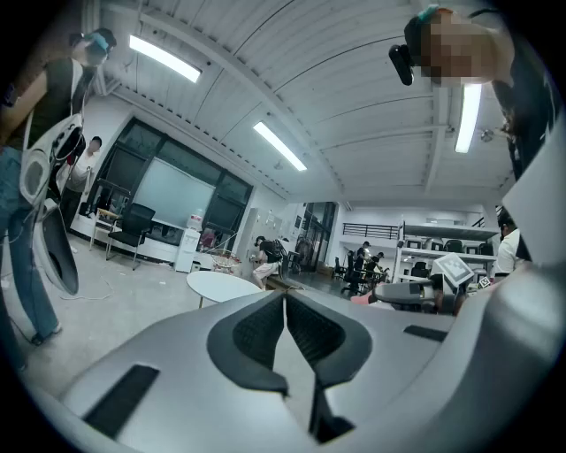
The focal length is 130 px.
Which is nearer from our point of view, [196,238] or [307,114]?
[307,114]

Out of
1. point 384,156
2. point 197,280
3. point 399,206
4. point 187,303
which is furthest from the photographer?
point 399,206

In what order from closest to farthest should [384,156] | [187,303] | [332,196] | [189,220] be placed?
[187,303] < [384,156] < [189,220] < [332,196]

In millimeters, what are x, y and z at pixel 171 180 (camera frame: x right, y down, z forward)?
(-2436, -970, 2343)

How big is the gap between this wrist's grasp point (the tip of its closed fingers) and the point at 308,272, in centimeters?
623.8

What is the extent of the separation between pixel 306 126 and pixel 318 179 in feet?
4.88

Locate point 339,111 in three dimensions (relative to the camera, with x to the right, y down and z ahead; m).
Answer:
(0.757, -1.527, 1.400)

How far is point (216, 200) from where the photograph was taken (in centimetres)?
311.8

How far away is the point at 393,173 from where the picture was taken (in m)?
2.10

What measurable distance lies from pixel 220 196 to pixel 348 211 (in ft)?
23.96

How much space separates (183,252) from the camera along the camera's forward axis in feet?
7.04

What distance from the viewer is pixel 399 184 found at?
2.29m

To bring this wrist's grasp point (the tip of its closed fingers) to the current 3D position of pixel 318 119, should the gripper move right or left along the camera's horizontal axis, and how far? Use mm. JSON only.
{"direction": "right", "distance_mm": 516}

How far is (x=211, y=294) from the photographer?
2.127 ft

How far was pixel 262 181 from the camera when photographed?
11.872 feet

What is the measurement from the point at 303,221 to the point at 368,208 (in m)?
4.57

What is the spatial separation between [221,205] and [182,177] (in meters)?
1.16

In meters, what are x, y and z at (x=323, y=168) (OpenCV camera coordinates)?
(0.777, -1.093, 2.401)

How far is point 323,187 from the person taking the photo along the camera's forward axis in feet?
11.18

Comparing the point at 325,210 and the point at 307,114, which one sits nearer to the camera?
the point at 307,114

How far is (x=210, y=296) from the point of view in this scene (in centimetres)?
61.3

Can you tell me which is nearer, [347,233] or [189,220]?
[189,220]

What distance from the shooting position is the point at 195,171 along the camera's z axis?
107.94 inches

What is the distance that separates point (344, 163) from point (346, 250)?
6.40 metres

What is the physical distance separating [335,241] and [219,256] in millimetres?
5950

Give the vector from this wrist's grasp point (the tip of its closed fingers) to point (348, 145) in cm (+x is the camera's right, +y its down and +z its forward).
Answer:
(109.4, -138.7, 179.8)

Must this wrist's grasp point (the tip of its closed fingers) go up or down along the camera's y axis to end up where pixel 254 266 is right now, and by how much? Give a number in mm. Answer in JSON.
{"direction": "down", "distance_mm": 924}
